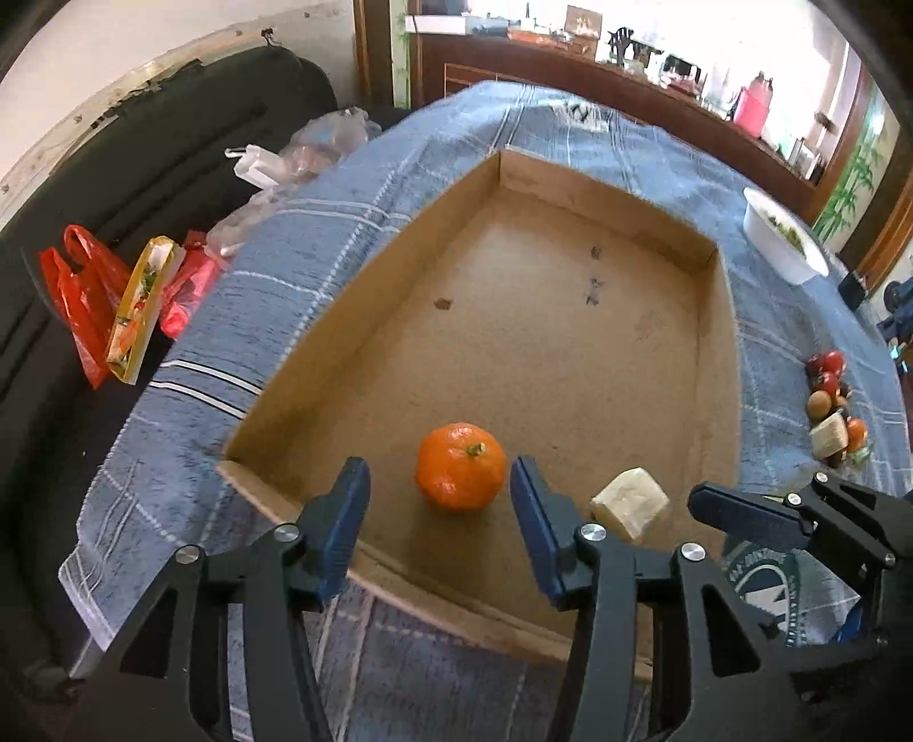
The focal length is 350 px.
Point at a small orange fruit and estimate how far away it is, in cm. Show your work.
Position in the image: (461, 467)
Opposite edges: (455, 511), (467, 423)
Size in the image = √((467 - 455)² + (511 - 423)²) = 89 px
Real size ≈ 3.5 cm
Distance = focal length · real size / size in the image = 350 · 3.5 / 89 = 13.8 cm
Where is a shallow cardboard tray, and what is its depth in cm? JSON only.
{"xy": [585, 333], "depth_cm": 19.5}
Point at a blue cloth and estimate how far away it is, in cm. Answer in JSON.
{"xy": [157, 495], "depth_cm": 12.4}
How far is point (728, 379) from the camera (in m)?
0.15
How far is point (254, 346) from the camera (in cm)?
16.8
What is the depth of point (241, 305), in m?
0.18
